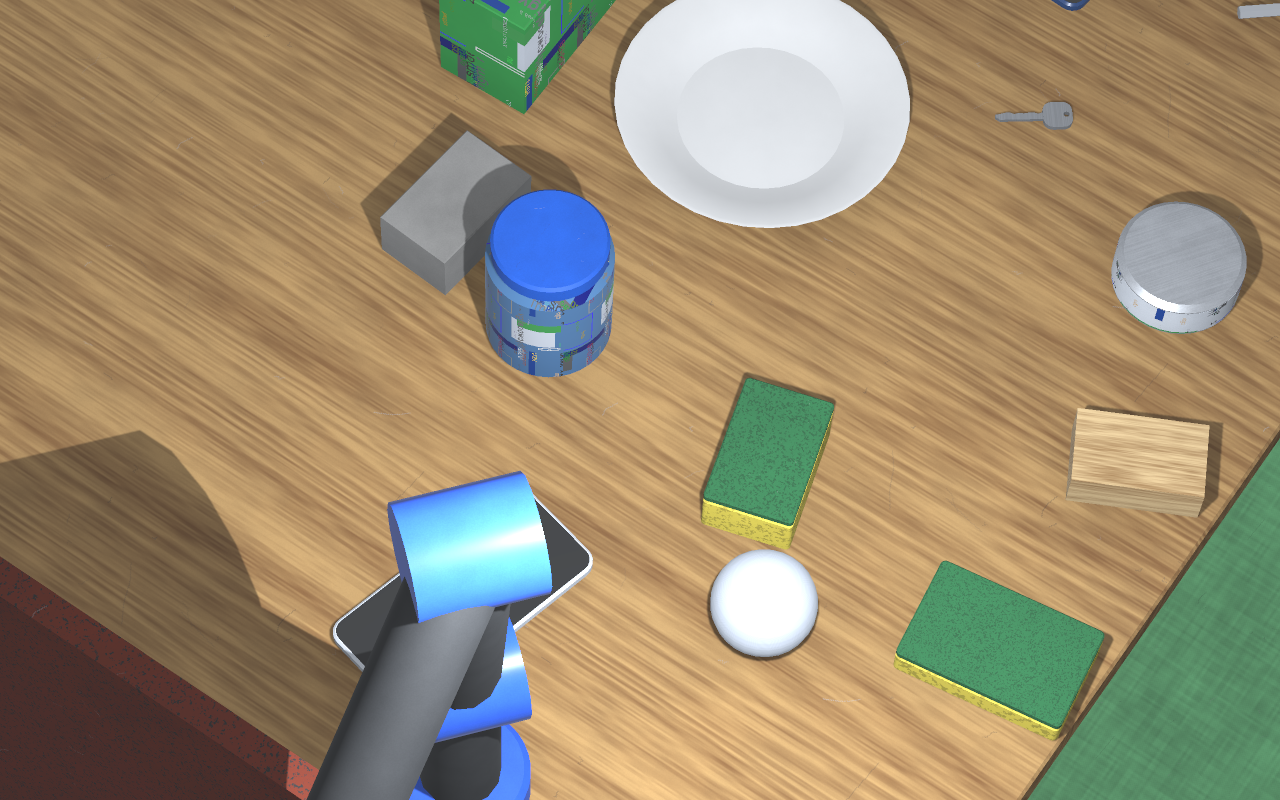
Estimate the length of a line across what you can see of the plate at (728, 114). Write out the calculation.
Actual span: about 19.6 cm
Edges: (616, 114), (909, 114)
Span in the image = 909 - 616 = 293 px
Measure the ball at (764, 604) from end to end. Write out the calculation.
Actual span: about 6.6 cm
Edges: (764, 549), (764, 656)
Span in the image = 656 - 549 = 107 px
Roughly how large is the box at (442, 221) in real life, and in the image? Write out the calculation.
Actual span: about 9.6 cm
Edges: (409, 267), (495, 150)
Span in the image = sqrt((495 - 409)^2 + (267 - 150)^2) = 145 px
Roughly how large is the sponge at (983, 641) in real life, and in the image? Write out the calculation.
Actual span: about 11.2 cm
Edges: (916, 611), (1081, 687)
Span in the image = sqrt((1081 - 916)^2 + (687 - 611)^2) = 182 px
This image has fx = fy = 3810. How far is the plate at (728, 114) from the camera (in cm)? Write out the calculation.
Depth = focal length * actual span / span in the image = 3810 * 19.6 / 293 = 254.9 cm
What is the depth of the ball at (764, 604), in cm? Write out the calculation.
Depth = focal length * actual span / span in the image = 3810 * 6.6 / 107 = 235.0 cm
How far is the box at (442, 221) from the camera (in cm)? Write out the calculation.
Depth = focal length * actual span / span in the image = 3810 * 9.6 / 145 = 252.2 cm
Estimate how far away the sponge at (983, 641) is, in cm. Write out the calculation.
Depth = focal length * actual span / span in the image = 3810 * 11.2 / 182 = 234.5 cm
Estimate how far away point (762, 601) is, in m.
2.33
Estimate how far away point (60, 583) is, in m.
2.39
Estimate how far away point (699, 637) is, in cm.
238.3
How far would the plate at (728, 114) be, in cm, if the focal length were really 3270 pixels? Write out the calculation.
Depth = focal length * actual span / span in the image = 3270 * 19.6 / 293 = 218.7 cm
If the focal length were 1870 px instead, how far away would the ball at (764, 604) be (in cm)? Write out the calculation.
Depth = focal length * actual span / span in the image = 1870 * 6.6 / 107 = 115.3 cm
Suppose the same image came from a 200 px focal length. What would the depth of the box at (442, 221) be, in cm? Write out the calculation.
Depth = focal length * actual span / span in the image = 200 * 9.6 / 145 = 13.2 cm
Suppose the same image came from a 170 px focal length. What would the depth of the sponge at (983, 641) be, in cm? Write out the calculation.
Depth = focal length * actual span / span in the image = 170 * 11.2 / 182 = 10.5 cm
